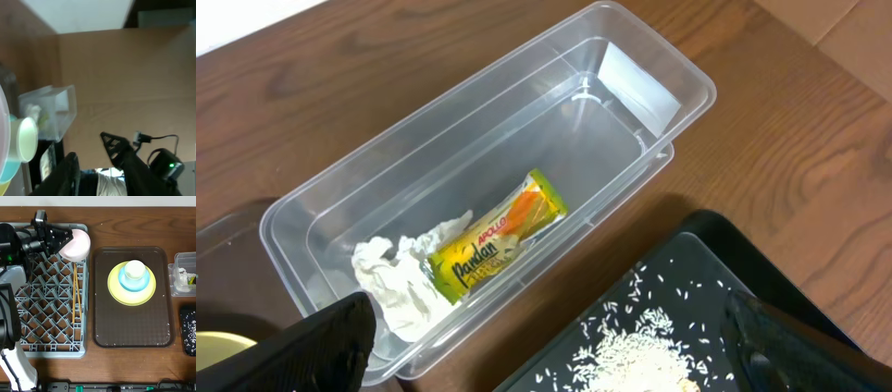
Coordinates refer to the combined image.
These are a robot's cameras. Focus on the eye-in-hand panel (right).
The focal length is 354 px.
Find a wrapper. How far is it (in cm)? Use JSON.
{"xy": [496, 249], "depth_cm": 29.4}
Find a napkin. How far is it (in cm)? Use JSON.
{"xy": [398, 276], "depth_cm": 27.5}
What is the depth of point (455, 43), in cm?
41.1
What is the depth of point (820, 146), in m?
0.39
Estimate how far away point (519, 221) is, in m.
0.30
